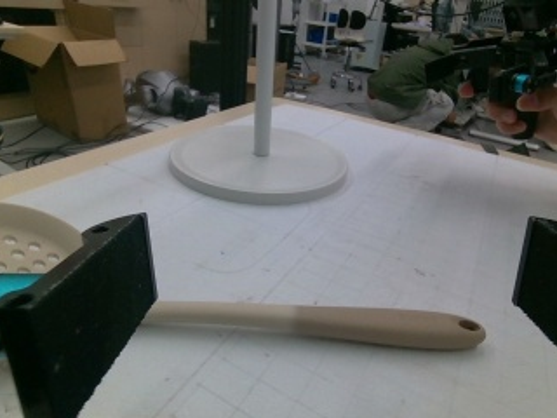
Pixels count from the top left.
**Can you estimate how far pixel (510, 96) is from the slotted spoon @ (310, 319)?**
0.292 m.

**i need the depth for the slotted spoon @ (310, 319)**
0.226 m.

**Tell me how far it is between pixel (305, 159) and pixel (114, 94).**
2.006 m.

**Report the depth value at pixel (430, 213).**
0.384 m.

